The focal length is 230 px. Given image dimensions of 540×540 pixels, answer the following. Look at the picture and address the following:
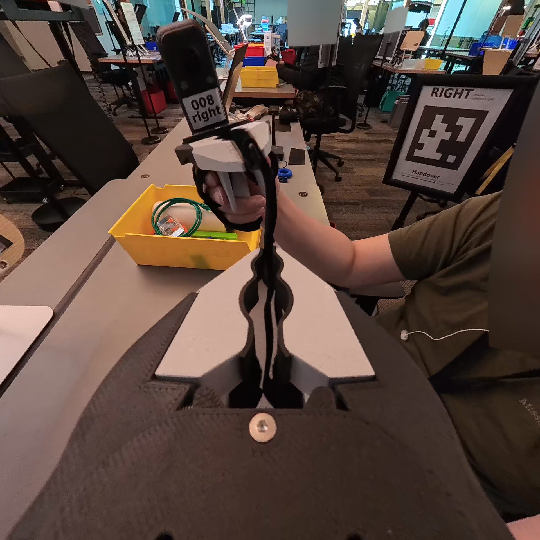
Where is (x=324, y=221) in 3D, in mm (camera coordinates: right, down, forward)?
(162, -144, 676)

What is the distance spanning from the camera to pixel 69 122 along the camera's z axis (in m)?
0.854

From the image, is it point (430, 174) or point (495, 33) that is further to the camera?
point (495, 33)

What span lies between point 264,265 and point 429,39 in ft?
24.084

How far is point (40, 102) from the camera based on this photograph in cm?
76.0

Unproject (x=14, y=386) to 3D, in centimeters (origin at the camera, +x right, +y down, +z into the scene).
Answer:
(-39.4, 17.9, 35.0)

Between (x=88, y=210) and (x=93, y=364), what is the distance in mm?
520

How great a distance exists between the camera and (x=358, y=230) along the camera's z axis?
5.950 feet

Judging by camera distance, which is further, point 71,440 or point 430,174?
point 430,174

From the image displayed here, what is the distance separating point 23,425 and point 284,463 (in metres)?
0.475

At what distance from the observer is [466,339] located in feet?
1.089

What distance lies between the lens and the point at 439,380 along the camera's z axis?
0.345 meters

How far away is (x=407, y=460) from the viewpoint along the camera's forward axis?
0.148 ft

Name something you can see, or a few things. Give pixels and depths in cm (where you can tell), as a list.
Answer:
- yellow bin (175, 251): 48.1 cm
- green cable (175, 216)
- framed marker sign (447, 137): 66.0 cm
- grey table (73, 292): 47.5 cm
- black cord (270, 204)

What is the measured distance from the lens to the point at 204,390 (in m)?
0.061

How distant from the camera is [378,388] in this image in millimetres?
61

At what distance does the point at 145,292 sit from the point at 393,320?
0.524 metres

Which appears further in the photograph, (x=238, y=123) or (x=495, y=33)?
(x=495, y=33)
